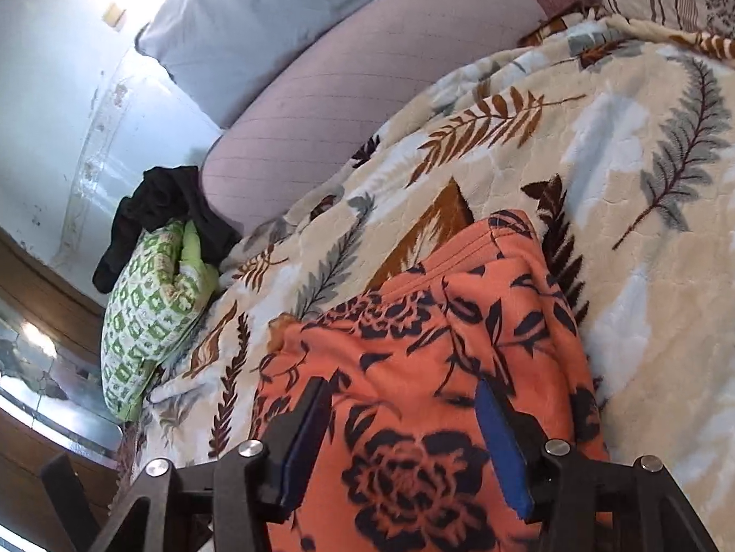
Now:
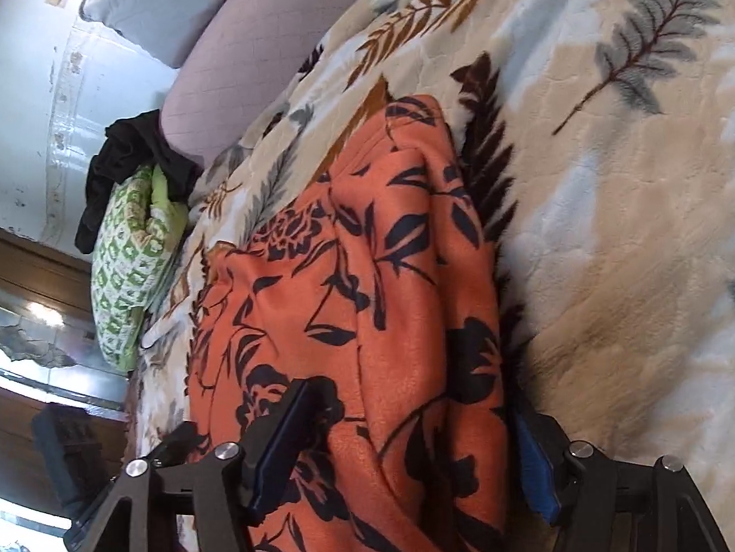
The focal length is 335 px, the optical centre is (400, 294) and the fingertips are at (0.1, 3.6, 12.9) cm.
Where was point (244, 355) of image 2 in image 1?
[360, 423]
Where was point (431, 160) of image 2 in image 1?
[534, 268]
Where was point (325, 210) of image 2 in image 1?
[435, 300]
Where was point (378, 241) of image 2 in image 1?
[503, 330]
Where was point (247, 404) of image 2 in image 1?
[358, 467]
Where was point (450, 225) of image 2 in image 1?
[554, 318]
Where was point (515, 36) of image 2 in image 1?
[578, 161]
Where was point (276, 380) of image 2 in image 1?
[401, 442]
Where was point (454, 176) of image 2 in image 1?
[553, 281]
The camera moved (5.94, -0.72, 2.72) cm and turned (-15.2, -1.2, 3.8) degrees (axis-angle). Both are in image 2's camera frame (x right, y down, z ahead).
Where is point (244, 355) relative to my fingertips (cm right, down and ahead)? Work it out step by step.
Match in image 1: (360, 423)
Lens distortion: too large to triangulate
Depth by eye: about 14.3 cm
Right of the camera: about -7.3 cm
Down from the camera: about 2.8 cm
Offset = (right, down, depth) - fingertips = (-7.3, 2.8, 14.3) - (0.1, 3.6, 12.9) = (-7.4, -0.8, 1.4) cm
Between the fingers? no
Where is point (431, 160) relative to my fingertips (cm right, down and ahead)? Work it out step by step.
Match in image 1: (534, 268)
Lens distortion: too large to triangulate
Depth by eye: about 12.6 cm
Right of the camera: about 1.2 cm
Down from the camera: about -5.3 cm
Offset = (right, down, depth) - fingertips = (1.2, -5.3, 12.6) - (0.1, 3.6, 12.9) = (1.1, -8.9, -0.3) cm
Between the fingers? no
